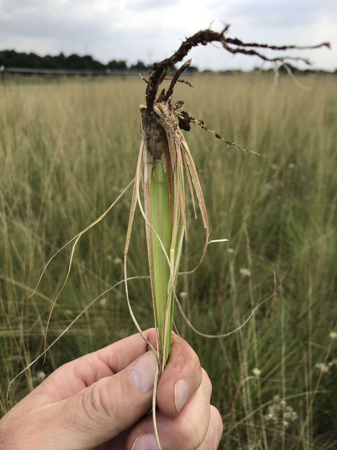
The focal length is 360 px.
Input: Is it point (304, 329) or the white wildflower located at (280, 413) that's farther from the camera? Use a full sentence.
Output: Between point (304, 329) and the white wildflower located at (280, 413), the greater distance from the camera belongs to point (304, 329).
Input: Which is further into the scene, point (77, 350) or point (158, 182)? Use a full sentence.
Output: Of point (77, 350) and point (158, 182), the one farther from the camera is point (77, 350).
Input: Camera-to-point (4, 351) range in millimeters? Use a full sentence.
Output: Measured from the camera, point (4, 351) is 529 mm away.
